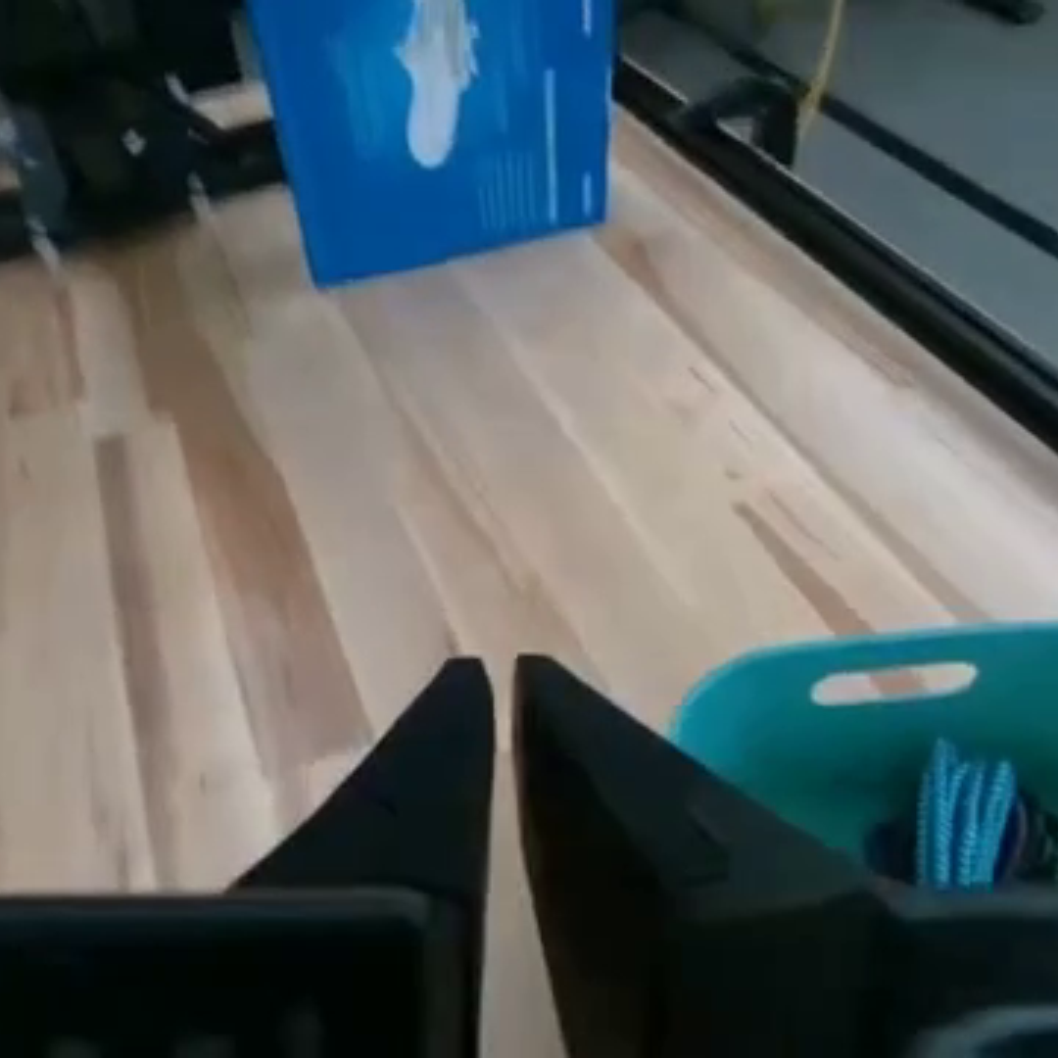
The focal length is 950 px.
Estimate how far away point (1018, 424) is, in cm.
42.4
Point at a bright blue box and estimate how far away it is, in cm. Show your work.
Position in the image: (436, 92)
Edge pixels: (280, 142), (606, 142)
Size in the image = 606 − 280 = 326 px
True size ≈ 18.4 cm
Distance from the camera = focal length × true size / size in the image = 950 × 18.4 / 326 = 53.6 cm
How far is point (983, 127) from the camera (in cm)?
216.1
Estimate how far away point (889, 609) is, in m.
0.367
